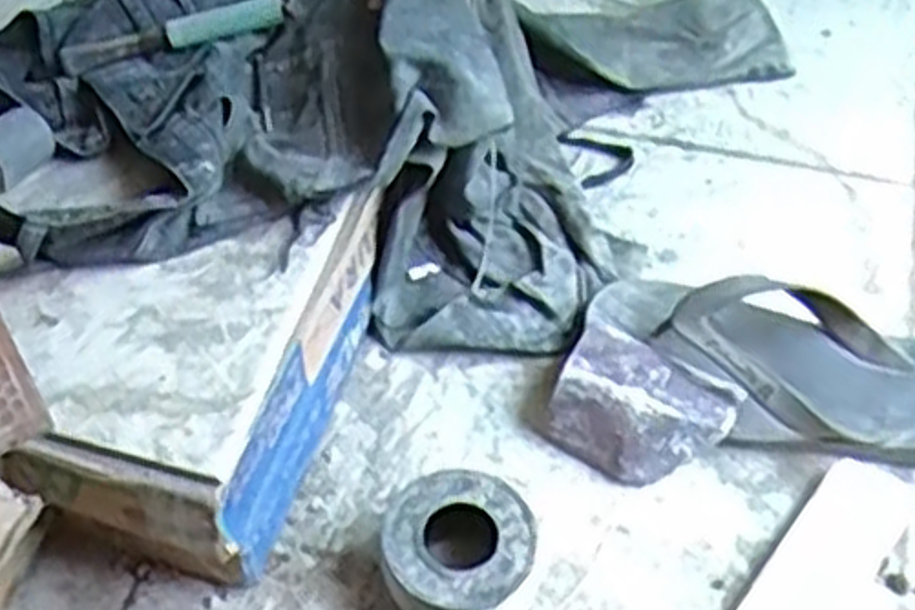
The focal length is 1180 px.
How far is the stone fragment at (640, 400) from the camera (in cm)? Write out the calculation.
Endpoints: (566, 357), (714, 447)
True size ~ 10.6 cm
Size in pixels = sqrt((714 - 566)**2 + (447 - 357)**2) = 173 px
Distance from the camera = focal length * true size / size in pixels = 1180 * 10.6 / 173 = 72.3 cm
